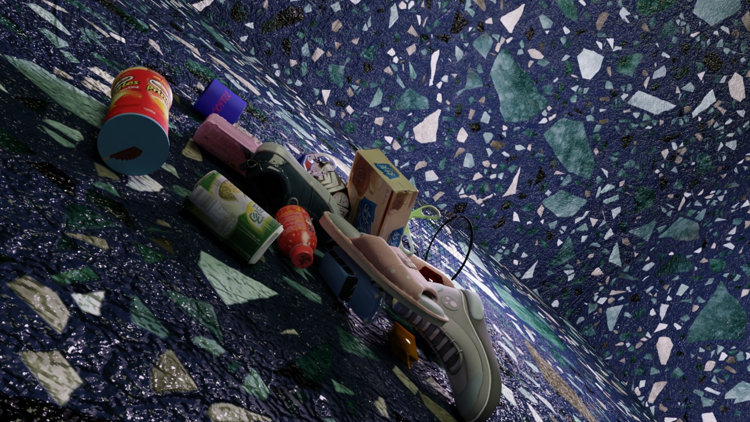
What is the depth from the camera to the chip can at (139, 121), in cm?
74.1
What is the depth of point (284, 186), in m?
0.90
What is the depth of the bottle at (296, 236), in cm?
84.1
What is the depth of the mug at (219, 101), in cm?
117.2
